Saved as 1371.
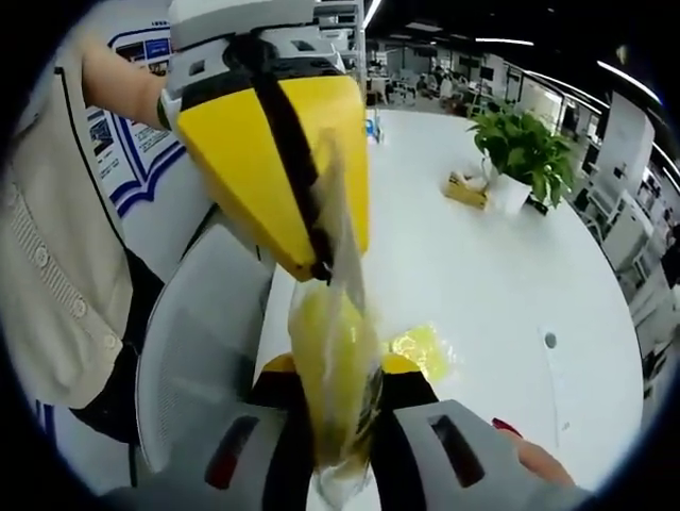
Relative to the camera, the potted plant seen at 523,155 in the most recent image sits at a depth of 38 centimeters.
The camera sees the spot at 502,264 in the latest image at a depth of 44 centimeters.
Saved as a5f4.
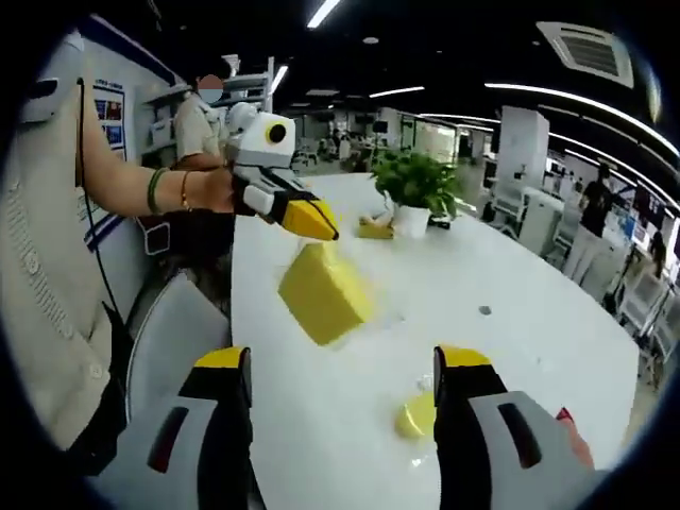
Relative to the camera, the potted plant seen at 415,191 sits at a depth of 69 centimeters.
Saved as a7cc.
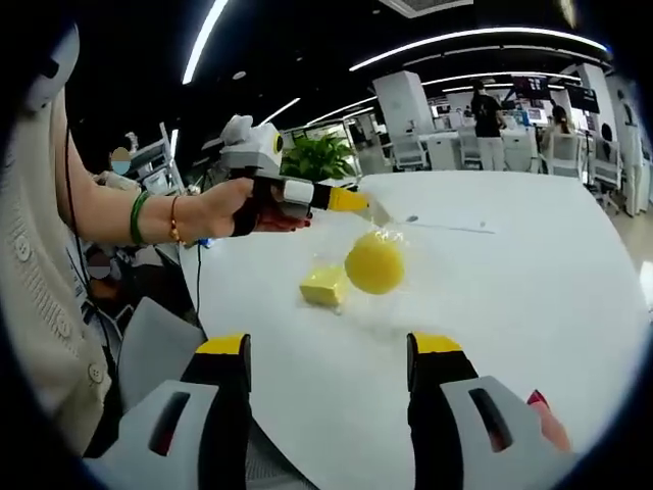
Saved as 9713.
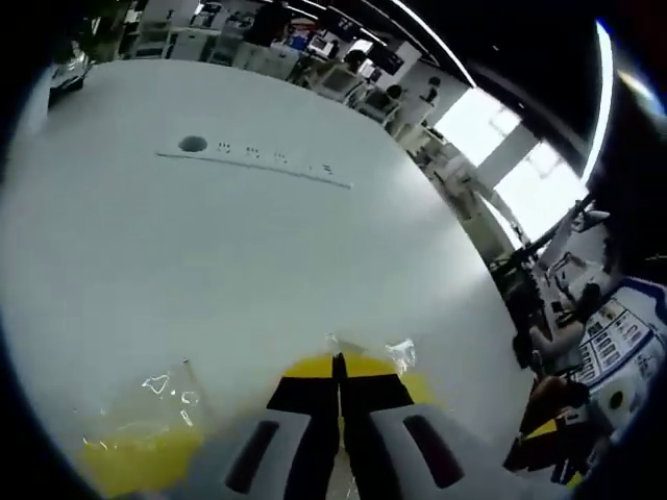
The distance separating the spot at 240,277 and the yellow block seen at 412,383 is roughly 19 centimeters.
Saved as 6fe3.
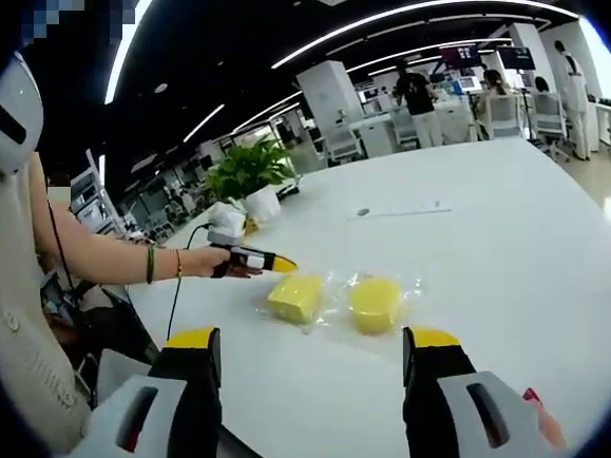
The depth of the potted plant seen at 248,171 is 83 centimeters.
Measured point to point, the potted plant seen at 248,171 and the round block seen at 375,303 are 70 centimeters apart.
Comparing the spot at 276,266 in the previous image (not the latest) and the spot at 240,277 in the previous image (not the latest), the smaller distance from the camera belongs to the spot at 240,277 in the previous image (not the latest).
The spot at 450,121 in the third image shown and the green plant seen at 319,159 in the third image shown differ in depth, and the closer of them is the green plant seen at 319,159 in the third image shown.
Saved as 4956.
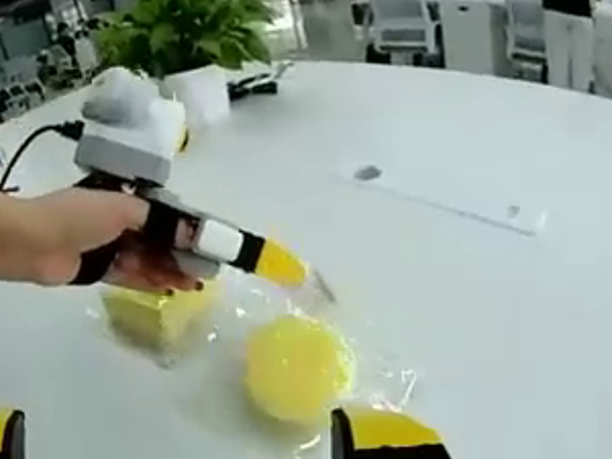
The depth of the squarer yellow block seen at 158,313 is 35 centimeters.
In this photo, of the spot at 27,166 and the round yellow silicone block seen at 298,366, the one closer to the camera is the round yellow silicone block seen at 298,366.
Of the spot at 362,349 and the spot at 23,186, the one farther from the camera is the spot at 23,186.
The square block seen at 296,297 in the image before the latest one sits 37 centimeters from the camera.
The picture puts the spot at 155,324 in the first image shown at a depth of 23 centimeters.
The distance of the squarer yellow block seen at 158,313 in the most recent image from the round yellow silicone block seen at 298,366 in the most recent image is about 14 centimeters.
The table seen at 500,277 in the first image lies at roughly 42 centimeters from the camera.
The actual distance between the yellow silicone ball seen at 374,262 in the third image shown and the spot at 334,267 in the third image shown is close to 20 centimeters.
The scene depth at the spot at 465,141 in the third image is 232 centimeters.
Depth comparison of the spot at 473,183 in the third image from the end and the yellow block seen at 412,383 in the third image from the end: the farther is the spot at 473,183 in the third image from the end.
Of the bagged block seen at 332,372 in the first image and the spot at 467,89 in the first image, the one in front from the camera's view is the bagged block seen at 332,372 in the first image.
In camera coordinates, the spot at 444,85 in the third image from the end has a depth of 399 centimeters.
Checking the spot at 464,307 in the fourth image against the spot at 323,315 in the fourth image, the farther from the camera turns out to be the spot at 464,307 in the fourth image.
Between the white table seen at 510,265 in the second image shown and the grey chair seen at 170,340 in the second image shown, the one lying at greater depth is the white table.
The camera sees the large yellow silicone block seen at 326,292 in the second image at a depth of 20 centimeters.
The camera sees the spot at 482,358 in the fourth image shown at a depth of 28 centimeters.
